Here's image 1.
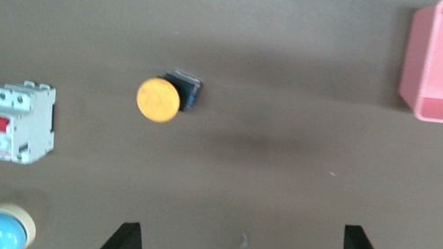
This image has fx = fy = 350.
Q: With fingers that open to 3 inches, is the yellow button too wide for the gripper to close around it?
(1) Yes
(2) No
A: 2
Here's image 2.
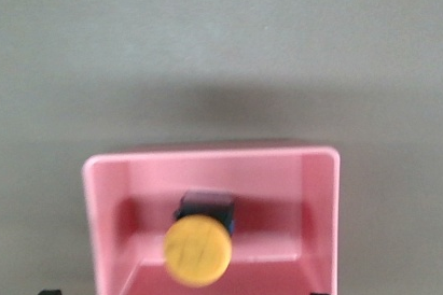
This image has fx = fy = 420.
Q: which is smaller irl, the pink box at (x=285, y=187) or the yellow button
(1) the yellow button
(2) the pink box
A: 1
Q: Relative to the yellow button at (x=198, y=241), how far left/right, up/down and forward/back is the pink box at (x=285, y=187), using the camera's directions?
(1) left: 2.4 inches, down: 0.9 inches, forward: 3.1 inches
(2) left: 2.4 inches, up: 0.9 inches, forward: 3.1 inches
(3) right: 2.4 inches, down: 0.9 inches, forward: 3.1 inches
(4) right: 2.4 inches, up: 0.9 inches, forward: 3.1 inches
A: 4
